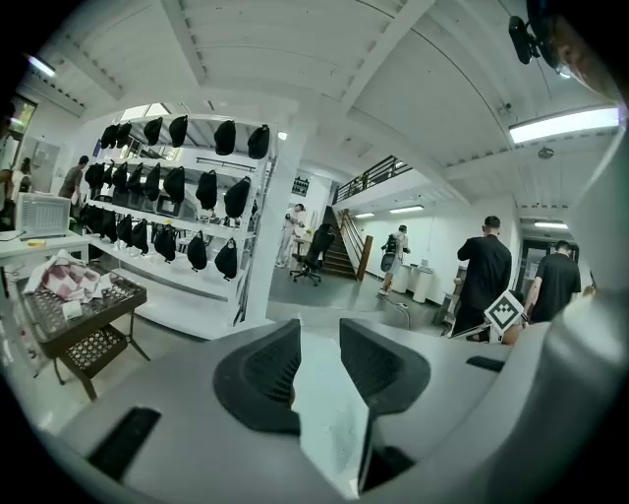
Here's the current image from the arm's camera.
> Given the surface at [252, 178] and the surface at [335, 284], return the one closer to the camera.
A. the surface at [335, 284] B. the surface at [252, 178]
B
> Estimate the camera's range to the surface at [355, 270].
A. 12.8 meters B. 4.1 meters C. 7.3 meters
B
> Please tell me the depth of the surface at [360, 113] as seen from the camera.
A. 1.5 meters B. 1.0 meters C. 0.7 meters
A
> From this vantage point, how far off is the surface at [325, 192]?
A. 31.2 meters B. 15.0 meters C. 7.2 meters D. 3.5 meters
D
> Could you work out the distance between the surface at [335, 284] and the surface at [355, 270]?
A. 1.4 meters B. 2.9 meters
A
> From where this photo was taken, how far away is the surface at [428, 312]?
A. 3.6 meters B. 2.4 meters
B
